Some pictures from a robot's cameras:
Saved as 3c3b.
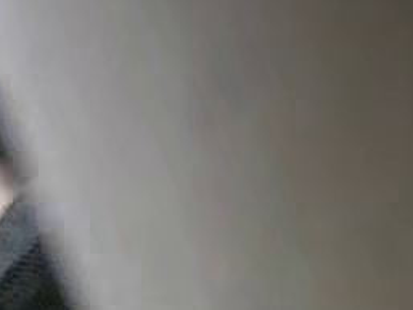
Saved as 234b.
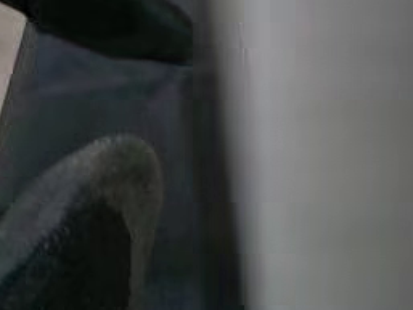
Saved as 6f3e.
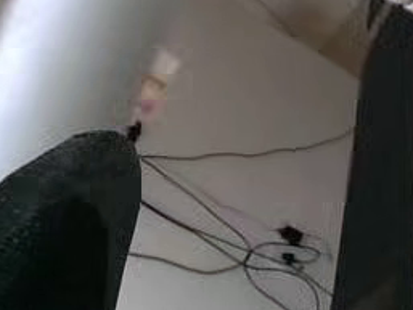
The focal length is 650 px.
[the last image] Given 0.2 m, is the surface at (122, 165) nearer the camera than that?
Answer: yes
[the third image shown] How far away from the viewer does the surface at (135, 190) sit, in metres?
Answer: Looks like 0.099 m.
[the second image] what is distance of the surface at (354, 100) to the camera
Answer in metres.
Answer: Around 0.069 m.
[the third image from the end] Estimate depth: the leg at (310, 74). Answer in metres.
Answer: About 0.044 m from the camera.
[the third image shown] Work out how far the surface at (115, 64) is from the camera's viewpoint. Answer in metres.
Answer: Depth: 0.162 m.
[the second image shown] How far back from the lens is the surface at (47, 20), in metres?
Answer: Maybe 0.179 m.
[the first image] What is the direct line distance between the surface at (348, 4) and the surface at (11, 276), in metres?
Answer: Straight line: 0.045 m.
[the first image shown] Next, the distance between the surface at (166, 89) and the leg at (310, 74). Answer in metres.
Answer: Just about 0.011 m.
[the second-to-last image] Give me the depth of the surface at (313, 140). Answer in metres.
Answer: Close to 0.074 m.
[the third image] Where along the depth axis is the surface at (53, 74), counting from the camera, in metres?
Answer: It's 0.159 m away.
